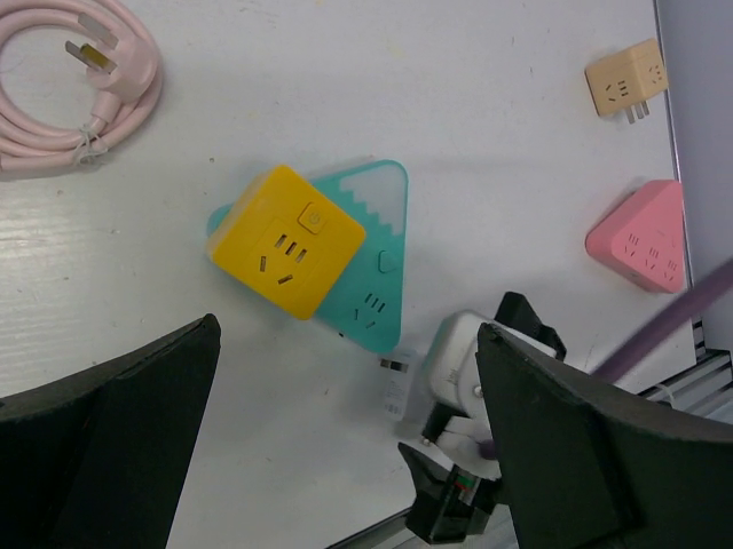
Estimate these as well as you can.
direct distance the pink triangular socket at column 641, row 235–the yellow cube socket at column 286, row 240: 42.5 centimetres
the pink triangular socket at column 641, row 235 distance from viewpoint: 47.9 centimetres
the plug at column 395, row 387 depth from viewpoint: 34.2 centimetres
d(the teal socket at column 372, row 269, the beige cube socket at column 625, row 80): 37.6 centimetres
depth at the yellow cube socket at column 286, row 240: 22.1 centimetres
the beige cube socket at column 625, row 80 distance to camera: 46.9 centimetres
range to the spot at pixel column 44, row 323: 24.2 centimetres
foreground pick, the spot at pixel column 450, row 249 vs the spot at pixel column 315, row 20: the spot at pixel column 315, row 20
